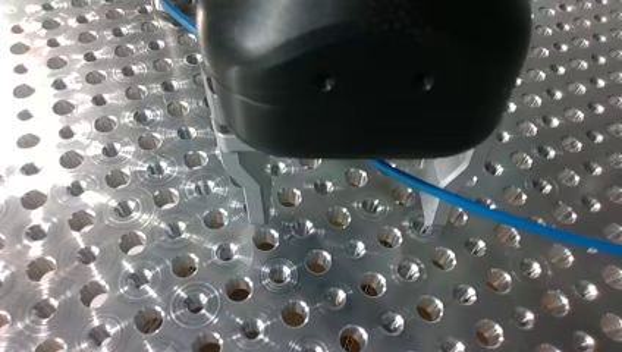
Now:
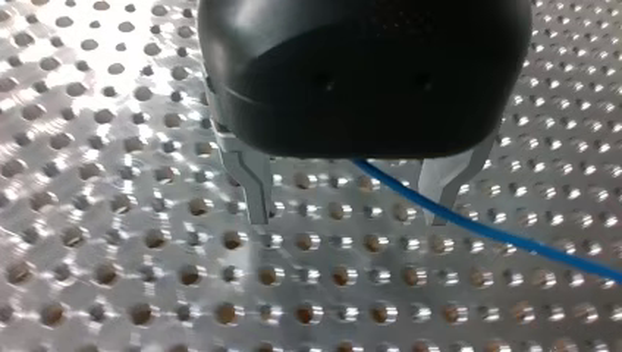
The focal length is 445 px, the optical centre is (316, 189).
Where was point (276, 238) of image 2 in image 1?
[394, 318]
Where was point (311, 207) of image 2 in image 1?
[412, 266]
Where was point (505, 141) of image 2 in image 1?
[554, 120]
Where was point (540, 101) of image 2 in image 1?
[562, 68]
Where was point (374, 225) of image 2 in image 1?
[485, 260]
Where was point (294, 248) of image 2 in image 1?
[419, 323]
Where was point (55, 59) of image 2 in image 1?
[39, 192]
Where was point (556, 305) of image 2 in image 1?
out of view
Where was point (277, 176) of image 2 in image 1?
[359, 243]
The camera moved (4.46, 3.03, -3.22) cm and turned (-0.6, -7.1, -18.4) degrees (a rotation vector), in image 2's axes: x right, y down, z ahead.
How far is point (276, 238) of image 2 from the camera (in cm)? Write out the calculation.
Match in image 1: (394, 318)
Lens distortion: small
Corrected for the turn = (394, 318) rotated by (0.6, 7.1, 18.4) degrees = (405, 343)
Shift in x = 405 − 276 = 129 px
Pixels from centre = 405 − 316 = 89 px
Depth = (focal length × move right − pixels from centre × move ahead) / shift = (445 × 4.46 − 89 × (-3.22)) / 129 = (1984.7 − (-286.58)) / 129 = 2271.28 / 129 = 17.6 cm
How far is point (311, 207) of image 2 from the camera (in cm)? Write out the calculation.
Match in image 1: (412, 266)
Lens distortion: small
Corrected for the turn = (412, 266) rotated by (0.6, 7.1, 18.4) degrees = (441, 300)
Shift in x = 441 − 311 = 130 px
Pixels from centre = 441 − 316 = 125 px
Depth = (focal length × move right − pixels from centre × move ahead) / shift = (445 × 4.46 − 125 × (-3.22)) / 130 = (1984.7 − (-402.5)) / 130 = 2387.2 / 130 = 18.4 cm
